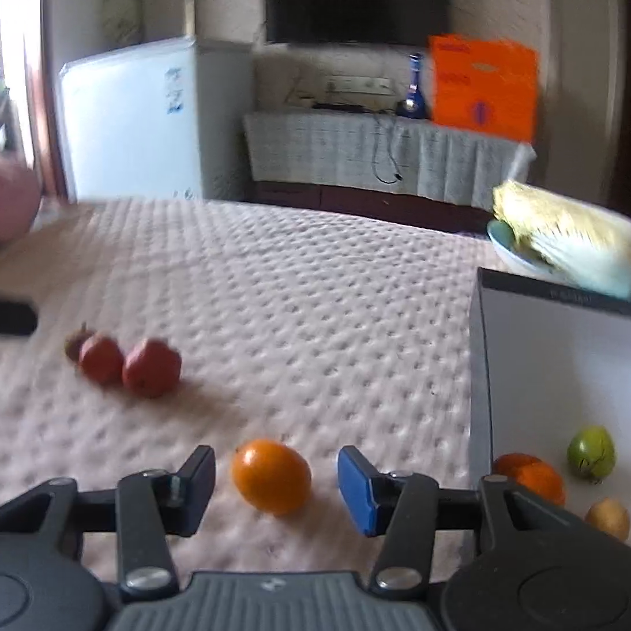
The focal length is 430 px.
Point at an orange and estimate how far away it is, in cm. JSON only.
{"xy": [271, 474], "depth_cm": 17.1}
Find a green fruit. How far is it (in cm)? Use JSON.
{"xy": [589, 451], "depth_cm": 16.5}
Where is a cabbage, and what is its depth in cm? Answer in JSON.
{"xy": [574, 244], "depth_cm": 33.3}
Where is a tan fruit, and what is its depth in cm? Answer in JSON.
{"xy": [607, 518], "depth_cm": 13.3}
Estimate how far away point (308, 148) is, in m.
1.691
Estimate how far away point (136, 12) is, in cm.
185.5
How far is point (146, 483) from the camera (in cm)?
8.8
